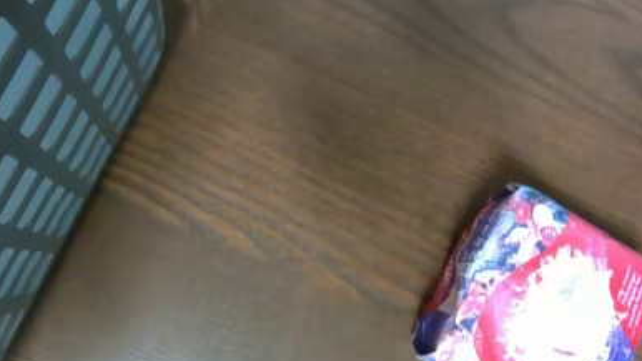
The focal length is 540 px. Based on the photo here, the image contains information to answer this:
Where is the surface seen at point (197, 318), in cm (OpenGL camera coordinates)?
(-8.5, -9.4, -36.1)

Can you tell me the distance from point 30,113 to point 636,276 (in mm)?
354

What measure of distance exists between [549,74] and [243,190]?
9.98 inches

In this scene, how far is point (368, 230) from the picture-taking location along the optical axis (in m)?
0.388

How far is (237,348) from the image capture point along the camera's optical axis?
1.181 feet

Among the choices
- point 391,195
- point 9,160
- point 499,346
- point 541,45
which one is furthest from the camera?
point 541,45

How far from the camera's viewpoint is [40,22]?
8.33 inches

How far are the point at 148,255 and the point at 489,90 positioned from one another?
11.05 inches

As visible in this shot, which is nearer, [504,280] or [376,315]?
[504,280]

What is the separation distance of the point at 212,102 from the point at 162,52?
0.048 meters

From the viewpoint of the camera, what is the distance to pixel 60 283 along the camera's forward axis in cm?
35.7

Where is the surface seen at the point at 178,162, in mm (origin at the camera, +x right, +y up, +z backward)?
(-101, 13, -384)

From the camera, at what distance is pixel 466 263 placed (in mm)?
340

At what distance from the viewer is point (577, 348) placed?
0.318 m

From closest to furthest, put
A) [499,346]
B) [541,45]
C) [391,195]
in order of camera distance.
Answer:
[499,346], [391,195], [541,45]

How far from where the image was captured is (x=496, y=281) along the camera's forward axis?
326 mm

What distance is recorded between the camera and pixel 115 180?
0.376m

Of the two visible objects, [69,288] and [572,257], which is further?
[69,288]

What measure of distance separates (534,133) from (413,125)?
9.4 cm

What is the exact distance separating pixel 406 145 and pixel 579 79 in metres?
0.151

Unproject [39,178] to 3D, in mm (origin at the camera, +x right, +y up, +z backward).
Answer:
(-142, 1, -269)

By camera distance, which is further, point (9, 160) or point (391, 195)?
point (391, 195)

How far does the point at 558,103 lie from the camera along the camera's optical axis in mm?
426
